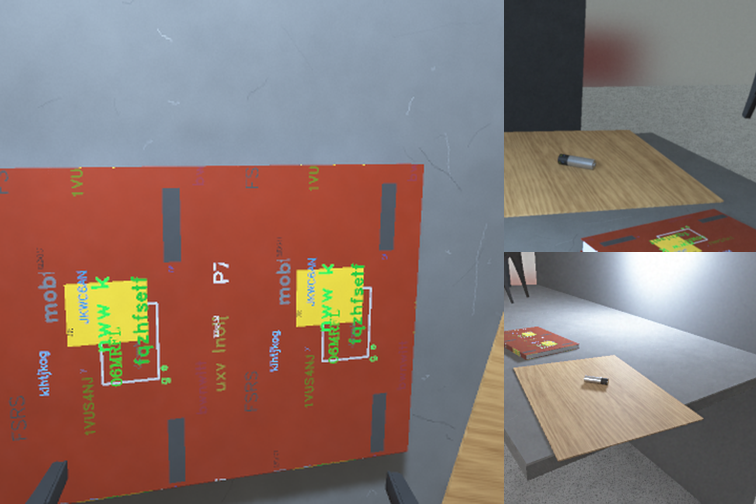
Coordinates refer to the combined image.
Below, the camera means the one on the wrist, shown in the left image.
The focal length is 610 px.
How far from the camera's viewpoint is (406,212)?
321 millimetres

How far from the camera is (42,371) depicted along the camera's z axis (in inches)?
10.70

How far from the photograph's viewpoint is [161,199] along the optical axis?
0.914ft

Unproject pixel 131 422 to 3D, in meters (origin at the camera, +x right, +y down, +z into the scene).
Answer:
(-0.058, 0.082, 0.289)

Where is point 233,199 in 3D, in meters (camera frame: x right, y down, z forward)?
(-0.009, -0.024, 0.290)

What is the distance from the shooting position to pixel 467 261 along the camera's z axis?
35.3cm

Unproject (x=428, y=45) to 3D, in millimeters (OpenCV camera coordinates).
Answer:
(90, -105, 325)

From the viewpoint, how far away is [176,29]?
0.928 ft

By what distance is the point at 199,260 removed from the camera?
0.947 ft

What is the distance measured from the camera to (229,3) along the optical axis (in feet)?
0.95

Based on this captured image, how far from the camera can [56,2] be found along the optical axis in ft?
0.87

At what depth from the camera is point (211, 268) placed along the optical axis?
29.1 cm
